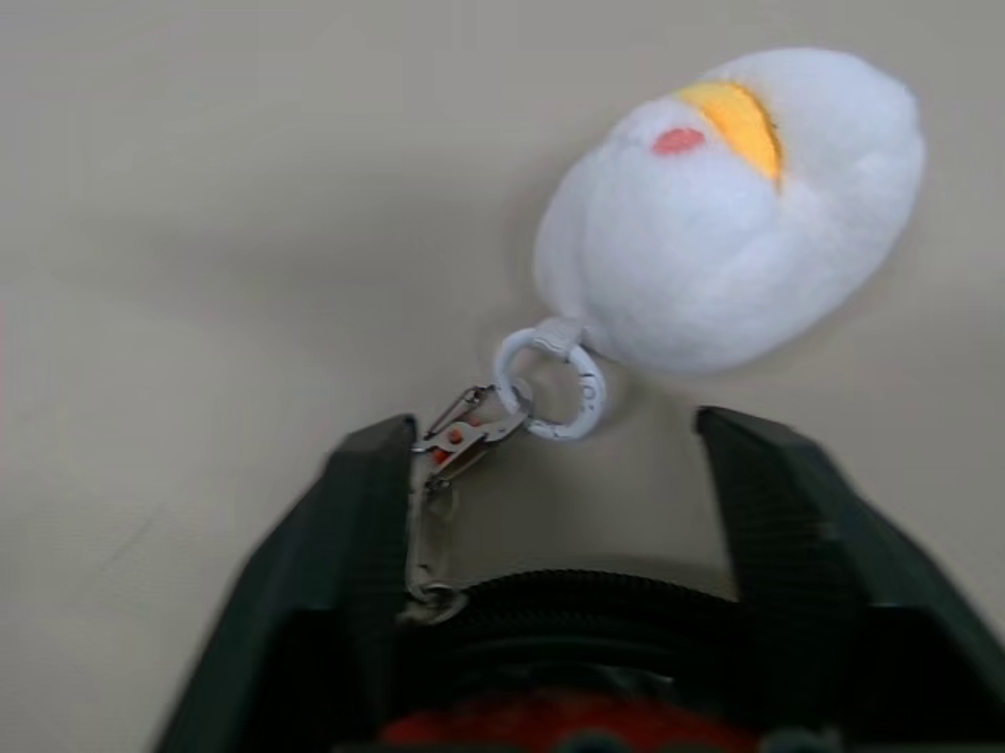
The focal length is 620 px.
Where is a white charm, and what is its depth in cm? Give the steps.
Position in the image: (730, 212)
Endpoints: (587, 341), (885, 73)
Span in the image = √((885 - 587)² + (341 - 73)²) = 401 px
True span ≈ 6.1 cm
Depth = focal length · true span / span in the image = 620 · 6.1 / 401 = 9.4 cm
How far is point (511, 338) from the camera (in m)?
0.113
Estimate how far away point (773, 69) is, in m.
0.096
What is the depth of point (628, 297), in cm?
9.4
